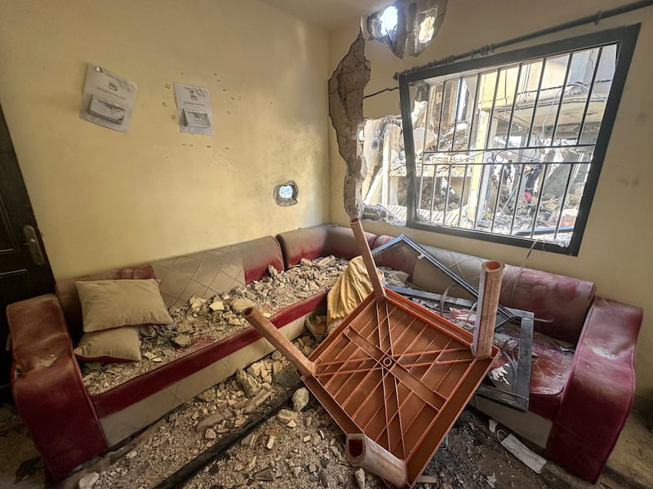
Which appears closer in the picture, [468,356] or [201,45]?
[468,356]

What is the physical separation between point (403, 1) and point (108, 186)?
8.68 ft

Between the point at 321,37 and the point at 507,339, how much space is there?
3169 mm

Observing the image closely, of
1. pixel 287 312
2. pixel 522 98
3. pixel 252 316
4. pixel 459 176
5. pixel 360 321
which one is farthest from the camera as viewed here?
pixel 459 176

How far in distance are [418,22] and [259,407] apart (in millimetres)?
3047

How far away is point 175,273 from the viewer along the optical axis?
195cm

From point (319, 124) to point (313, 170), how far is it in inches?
20.0

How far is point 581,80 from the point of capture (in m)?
2.41

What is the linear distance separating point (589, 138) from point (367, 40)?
6.47 feet

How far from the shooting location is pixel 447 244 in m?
2.36

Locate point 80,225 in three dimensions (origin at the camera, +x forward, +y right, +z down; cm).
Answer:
(169, -159, -12)

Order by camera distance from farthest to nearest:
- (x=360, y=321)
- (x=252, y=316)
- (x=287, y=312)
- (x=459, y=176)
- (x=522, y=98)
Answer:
(x=459, y=176) → (x=522, y=98) → (x=287, y=312) → (x=360, y=321) → (x=252, y=316)

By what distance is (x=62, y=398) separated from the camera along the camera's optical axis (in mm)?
1146

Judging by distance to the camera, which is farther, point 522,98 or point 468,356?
point 522,98

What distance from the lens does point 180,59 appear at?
1898 millimetres

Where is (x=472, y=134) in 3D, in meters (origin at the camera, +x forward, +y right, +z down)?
(2.17, 1.21, -0.91)

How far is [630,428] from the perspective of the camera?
4.84ft

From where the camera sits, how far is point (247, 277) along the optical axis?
231 cm

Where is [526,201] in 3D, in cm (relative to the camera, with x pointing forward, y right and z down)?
(294, 225, -49)

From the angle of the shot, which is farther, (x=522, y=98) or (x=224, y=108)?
(x=522, y=98)

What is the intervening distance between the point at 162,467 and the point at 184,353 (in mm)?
521

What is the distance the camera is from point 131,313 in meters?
1.52

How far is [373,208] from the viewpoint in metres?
2.97
